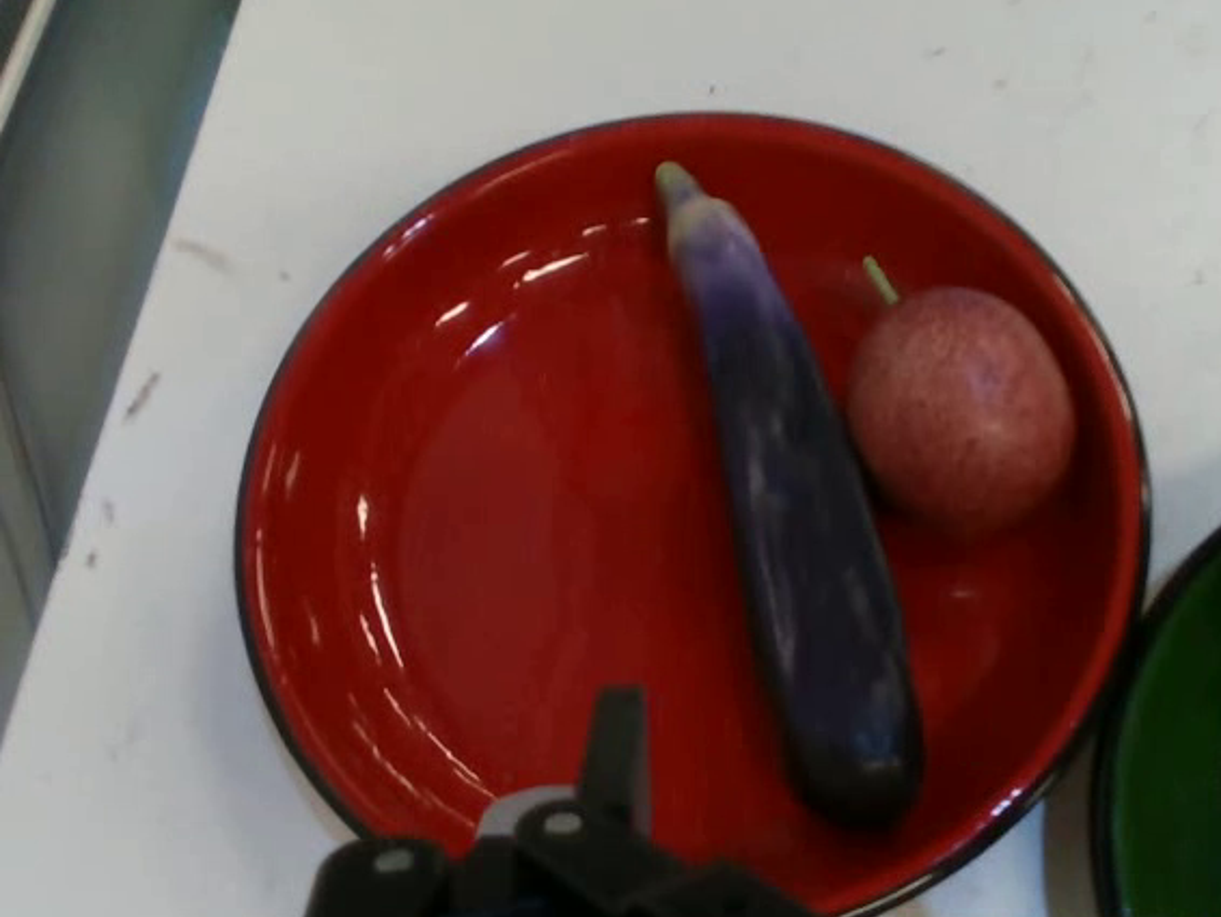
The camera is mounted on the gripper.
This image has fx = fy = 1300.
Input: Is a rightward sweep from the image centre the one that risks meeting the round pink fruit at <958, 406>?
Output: Yes.
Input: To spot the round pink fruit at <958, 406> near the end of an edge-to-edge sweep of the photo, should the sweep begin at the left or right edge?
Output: Left.
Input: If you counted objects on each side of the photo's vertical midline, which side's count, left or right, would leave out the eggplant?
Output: Left.
